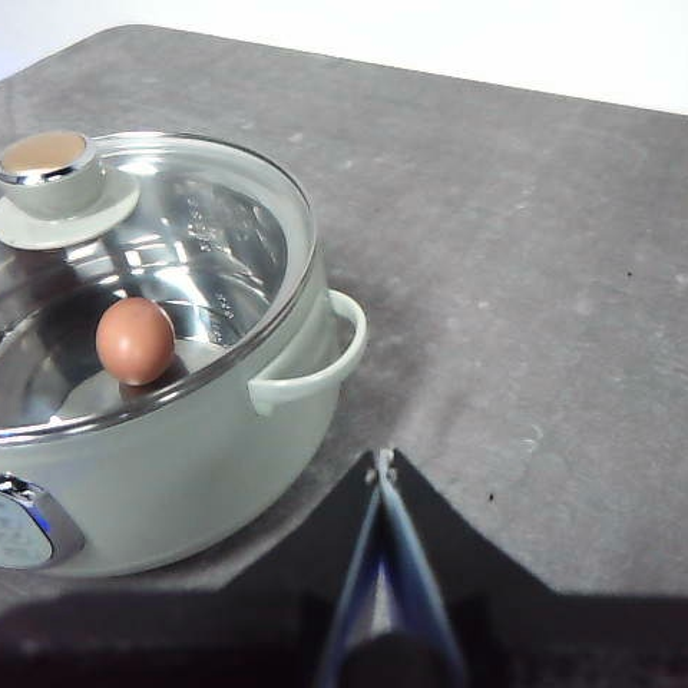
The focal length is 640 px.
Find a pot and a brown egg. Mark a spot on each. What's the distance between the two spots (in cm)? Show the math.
Pot: at (58, 469), depth ≈ 26.5 cm
Brown egg: at (134, 328), depth ≈ 36.6 cm
Difference in the image plane ≈ 6.0 cm
Depth difference = 36.6 - 26.5 = 10.1 cm
Distance = √(difference in the image plane² + depth difference²) = √(6.0² + 10.1²) = 11.7 cm
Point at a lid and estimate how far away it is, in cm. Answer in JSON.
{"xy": [214, 242], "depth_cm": 41.4}
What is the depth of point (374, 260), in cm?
53.9
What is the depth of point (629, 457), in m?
0.392
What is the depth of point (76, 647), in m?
0.052
